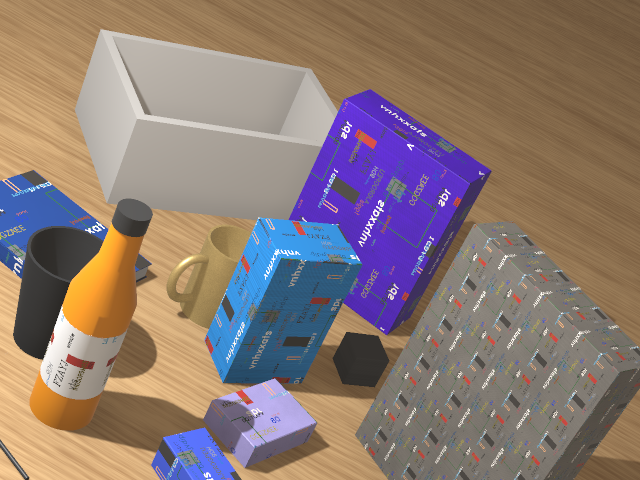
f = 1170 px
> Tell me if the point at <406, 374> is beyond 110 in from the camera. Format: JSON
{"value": false}
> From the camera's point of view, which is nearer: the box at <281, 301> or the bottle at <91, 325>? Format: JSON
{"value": "bottle"}
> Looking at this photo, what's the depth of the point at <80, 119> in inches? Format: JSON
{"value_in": 58.6}
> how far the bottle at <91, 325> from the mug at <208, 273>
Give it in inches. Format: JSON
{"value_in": 9.8}
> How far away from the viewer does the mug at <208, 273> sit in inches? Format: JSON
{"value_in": 48.3}
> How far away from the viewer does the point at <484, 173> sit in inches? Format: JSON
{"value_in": 51.1}
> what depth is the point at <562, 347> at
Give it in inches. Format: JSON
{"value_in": 39.3}
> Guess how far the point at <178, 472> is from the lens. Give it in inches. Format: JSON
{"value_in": 40.7}
